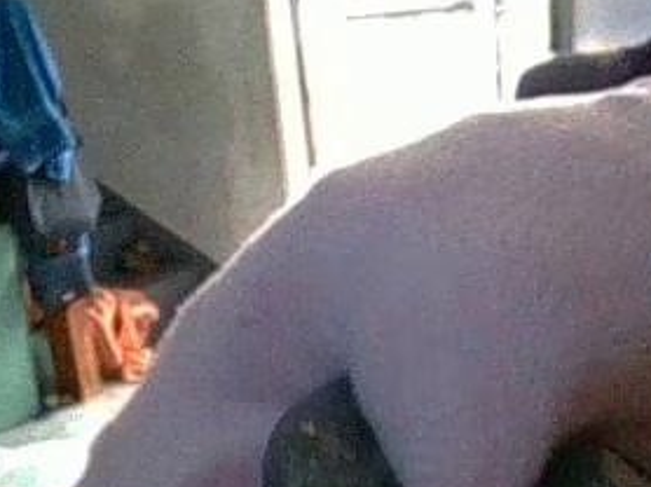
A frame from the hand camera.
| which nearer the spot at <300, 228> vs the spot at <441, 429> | The spot at <441, 429>. |
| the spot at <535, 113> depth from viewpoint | 4in. |
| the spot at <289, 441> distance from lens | 3in. |
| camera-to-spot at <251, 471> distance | 4in. |
